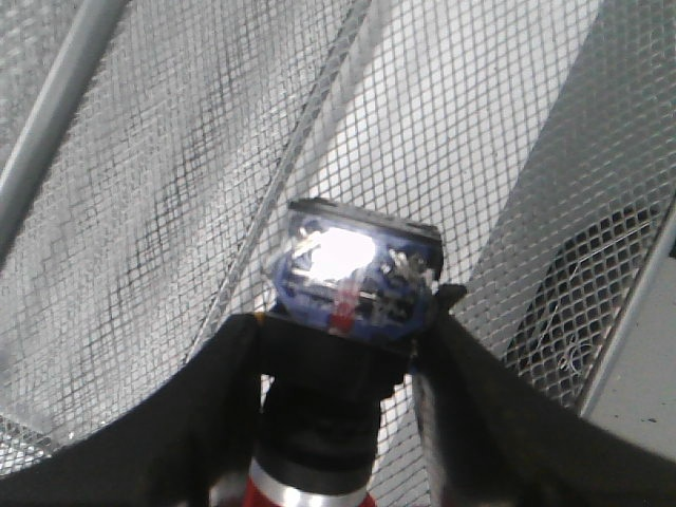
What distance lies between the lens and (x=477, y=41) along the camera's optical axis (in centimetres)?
24.7

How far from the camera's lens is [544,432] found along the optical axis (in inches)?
2.72

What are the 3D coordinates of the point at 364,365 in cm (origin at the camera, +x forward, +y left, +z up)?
(10.6, -0.5, -2.8)

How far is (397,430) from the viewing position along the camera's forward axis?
0.822 ft

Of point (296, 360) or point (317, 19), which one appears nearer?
point (296, 360)

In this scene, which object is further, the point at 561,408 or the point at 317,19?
the point at 317,19

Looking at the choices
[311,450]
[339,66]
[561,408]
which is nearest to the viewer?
[561,408]

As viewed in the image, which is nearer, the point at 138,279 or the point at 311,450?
the point at 311,450

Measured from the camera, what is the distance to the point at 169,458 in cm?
6.5

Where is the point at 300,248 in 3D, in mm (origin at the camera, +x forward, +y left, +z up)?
(111, 8, -4)

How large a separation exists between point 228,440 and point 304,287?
33mm

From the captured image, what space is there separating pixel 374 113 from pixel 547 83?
3.20 inches

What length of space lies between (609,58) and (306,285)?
0.688 ft

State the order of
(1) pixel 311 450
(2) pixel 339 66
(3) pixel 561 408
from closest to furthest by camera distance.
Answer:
(3) pixel 561 408 < (1) pixel 311 450 < (2) pixel 339 66

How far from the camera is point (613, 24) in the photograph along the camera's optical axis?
0.242 metres

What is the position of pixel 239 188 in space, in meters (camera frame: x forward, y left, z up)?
(0.257, 0.049, 0.021)

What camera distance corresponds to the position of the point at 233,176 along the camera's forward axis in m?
0.257

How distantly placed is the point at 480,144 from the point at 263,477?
18.4 centimetres

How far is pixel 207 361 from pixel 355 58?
195 mm

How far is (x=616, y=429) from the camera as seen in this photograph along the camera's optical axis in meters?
0.818

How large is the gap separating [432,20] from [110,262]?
0.198 metres

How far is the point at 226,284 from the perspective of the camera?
0.863 feet

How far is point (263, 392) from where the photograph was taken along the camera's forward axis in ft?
0.650
